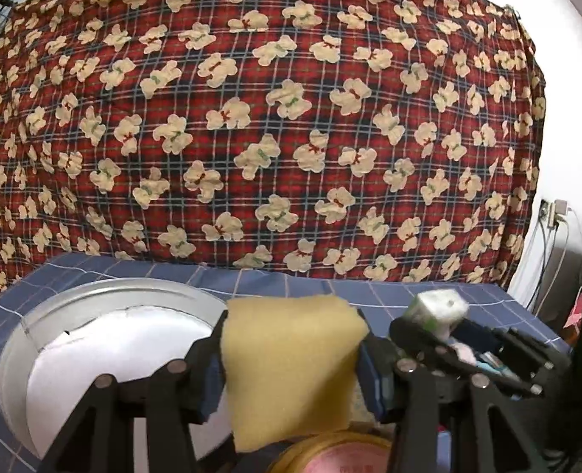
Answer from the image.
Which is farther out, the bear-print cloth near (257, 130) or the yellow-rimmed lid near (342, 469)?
the bear-print cloth
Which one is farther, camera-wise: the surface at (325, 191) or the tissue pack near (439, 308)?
the surface at (325, 191)
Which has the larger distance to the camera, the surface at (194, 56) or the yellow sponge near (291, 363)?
the surface at (194, 56)
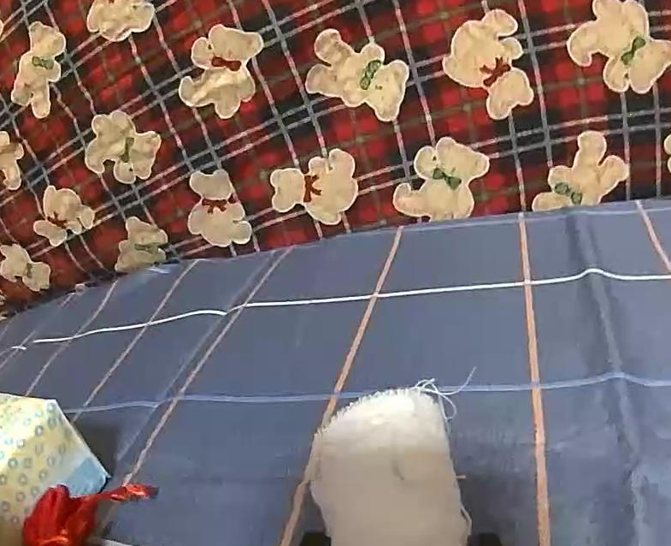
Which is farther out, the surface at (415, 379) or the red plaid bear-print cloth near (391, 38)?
the red plaid bear-print cloth near (391, 38)
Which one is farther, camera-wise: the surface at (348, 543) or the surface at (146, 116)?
the surface at (146, 116)
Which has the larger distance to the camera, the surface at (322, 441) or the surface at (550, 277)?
the surface at (550, 277)
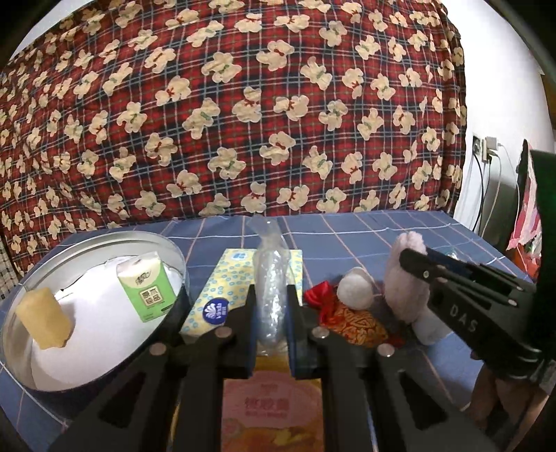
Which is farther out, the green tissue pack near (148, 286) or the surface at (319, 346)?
the green tissue pack near (148, 286)
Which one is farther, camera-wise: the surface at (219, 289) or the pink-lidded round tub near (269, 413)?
the surface at (219, 289)
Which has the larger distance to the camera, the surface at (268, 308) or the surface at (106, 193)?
the surface at (106, 193)
